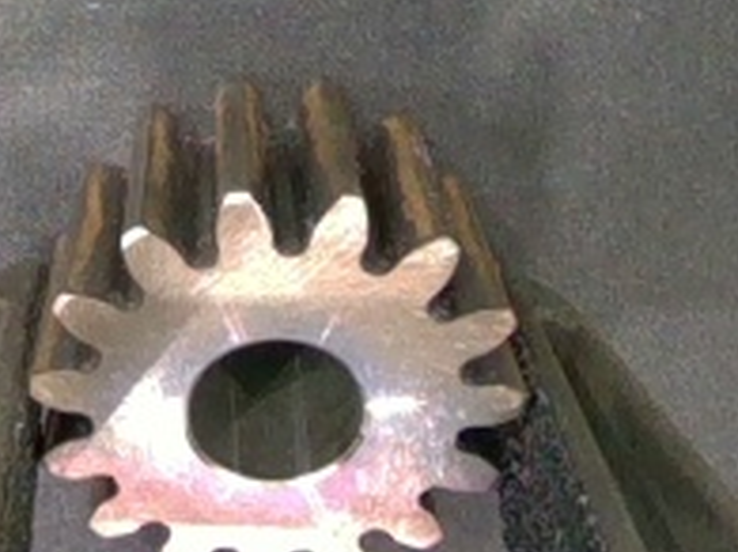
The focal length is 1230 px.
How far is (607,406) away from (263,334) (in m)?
0.03

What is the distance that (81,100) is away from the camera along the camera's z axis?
4.46 inches

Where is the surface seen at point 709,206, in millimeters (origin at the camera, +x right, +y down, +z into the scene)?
(32, -7, 128)

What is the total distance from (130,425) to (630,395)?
0.138ft

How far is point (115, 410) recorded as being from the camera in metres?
0.10

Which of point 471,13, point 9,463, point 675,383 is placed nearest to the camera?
point 9,463

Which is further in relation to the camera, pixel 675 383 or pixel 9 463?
pixel 675 383

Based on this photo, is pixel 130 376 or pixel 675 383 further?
pixel 675 383

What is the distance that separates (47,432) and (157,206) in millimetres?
23

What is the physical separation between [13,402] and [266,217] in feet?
0.09

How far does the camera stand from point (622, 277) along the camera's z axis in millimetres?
131

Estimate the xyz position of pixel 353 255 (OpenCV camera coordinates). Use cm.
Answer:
(-0.2, -0.2, 9.8)

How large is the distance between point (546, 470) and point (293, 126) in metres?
0.04

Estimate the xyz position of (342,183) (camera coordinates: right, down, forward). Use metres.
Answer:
(-0.002, -0.007, 0.099)

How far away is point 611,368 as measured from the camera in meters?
0.11

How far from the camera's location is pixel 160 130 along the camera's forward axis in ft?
0.36

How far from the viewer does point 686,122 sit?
12.3 centimetres

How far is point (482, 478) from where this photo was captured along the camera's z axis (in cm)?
11.3

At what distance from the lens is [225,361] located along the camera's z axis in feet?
0.36

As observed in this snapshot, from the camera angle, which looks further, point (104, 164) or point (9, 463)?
point (104, 164)

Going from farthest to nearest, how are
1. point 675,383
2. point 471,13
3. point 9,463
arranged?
point 675,383 → point 471,13 → point 9,463

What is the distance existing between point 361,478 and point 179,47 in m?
0.04

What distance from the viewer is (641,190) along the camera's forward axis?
0.13 m
